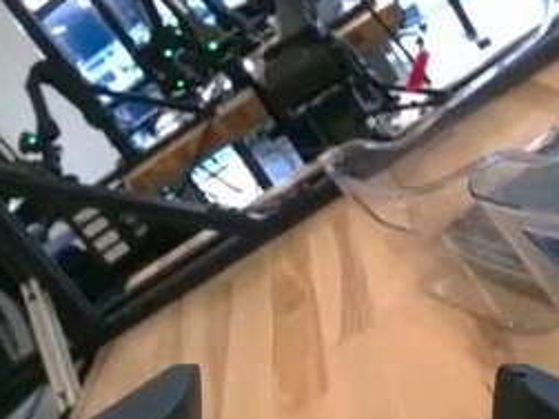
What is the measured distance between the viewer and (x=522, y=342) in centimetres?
37.8

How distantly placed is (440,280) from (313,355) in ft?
0.339

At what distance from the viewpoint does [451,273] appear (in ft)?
1.586

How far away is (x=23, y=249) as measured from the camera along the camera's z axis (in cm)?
76.3

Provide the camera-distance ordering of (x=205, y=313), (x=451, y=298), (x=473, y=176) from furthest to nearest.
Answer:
(x=205, y=313), (x=451, y=298), (x=473, y=176)

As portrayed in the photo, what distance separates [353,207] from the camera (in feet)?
2.320

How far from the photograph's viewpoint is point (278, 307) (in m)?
0.609

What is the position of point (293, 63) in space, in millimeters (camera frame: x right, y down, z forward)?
(15, -141, 727)

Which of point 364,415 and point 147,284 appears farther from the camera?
point 147,284

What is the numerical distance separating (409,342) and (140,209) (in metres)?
0.405

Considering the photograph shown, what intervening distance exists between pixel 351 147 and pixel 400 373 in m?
0.355

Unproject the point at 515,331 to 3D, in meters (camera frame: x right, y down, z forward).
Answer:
(0.130, 0.067, 0.390)

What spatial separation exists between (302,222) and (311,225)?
0.026 meters

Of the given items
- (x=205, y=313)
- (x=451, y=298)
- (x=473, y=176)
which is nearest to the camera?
(x=473, y=176)

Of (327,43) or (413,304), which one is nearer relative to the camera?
(413,304)

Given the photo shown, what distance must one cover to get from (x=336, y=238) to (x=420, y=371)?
266 mm

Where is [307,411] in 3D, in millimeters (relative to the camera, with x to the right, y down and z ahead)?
(18, 128, 447)

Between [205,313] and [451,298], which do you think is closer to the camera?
[451,298]

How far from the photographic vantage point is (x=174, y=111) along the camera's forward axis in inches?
73.77

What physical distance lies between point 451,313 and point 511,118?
285 millimetres

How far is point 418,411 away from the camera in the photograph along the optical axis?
0.381 meters

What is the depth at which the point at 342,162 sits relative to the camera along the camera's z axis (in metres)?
0.747

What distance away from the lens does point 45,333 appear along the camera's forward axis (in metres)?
0.751
